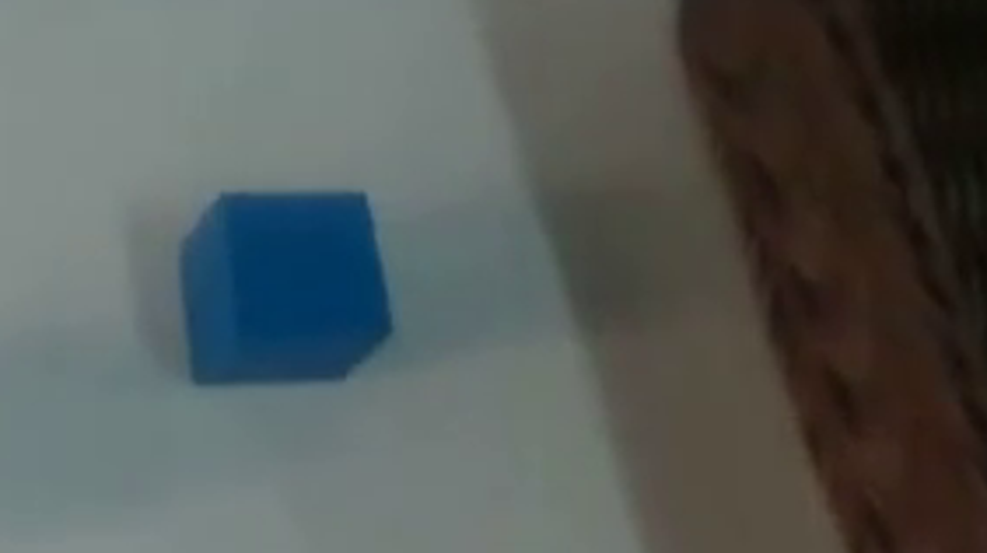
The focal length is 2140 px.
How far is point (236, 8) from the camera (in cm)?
42.3
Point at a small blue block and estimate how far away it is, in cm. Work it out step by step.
Location: (285, 299)
Endpoints: (183, 288), (386, 288)
Apparent span = 386 − 183 = 203 px
Real span ≈ 3.8 cm
Depth = focal length × real span / apparent span = 2140 × 3.8 / 203 = 40.1 cm
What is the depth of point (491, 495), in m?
0.41
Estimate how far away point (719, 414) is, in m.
0.43
